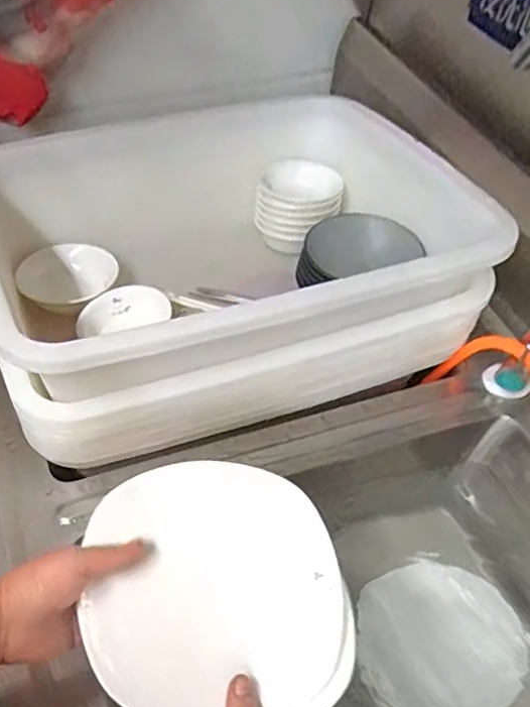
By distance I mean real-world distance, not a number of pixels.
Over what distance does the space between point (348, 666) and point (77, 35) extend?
0.841 meters

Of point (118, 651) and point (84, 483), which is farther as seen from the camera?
point (84, 483)

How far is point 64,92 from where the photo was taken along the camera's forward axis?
0.900 meters

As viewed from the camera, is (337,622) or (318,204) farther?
(318,204)

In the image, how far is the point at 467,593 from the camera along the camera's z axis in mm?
637

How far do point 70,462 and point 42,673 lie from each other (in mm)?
205

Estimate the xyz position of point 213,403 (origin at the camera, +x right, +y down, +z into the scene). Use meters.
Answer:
(-0.054, 0.054, 0.588)

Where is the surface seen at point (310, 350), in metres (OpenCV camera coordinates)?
(0.041, 0.004, 0.625)

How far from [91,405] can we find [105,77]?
22.97 inches

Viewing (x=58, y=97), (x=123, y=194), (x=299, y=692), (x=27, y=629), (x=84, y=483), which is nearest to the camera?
(x=27, y=629)

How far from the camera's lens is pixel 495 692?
2.028 feet

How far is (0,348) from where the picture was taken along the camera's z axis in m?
0.504

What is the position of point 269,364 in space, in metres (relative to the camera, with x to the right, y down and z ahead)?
(0.000, 0.017, 0.606)

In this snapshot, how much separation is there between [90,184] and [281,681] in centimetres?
62.1

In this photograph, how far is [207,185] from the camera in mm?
852

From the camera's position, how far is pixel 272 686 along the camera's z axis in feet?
1.298

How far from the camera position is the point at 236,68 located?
102.2cm

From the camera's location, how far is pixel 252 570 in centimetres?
44.0

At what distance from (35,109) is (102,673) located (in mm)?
790

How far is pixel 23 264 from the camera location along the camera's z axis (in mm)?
776

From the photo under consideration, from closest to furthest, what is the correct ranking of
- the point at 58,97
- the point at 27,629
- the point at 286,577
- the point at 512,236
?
the point at 27,629 → the point at 286,577 → the point at 512,236 → the point at 58,97

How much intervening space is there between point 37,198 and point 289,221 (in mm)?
332

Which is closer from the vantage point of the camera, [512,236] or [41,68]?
[512,236]
